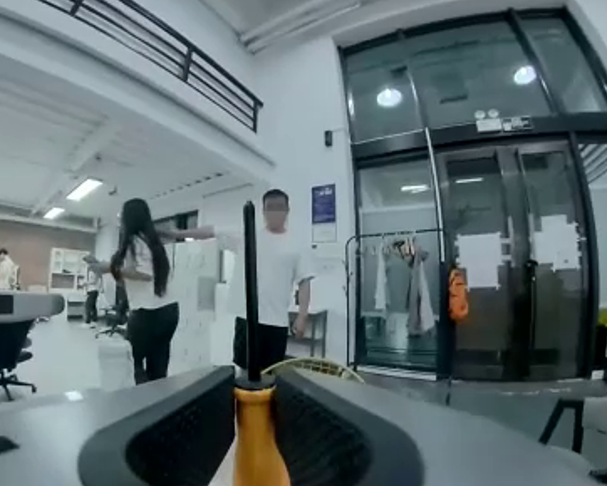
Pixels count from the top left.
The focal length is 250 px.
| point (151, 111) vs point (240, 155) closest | point (151, 111) |
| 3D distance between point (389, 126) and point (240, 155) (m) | 1.88 |
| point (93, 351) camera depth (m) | 3.04 |
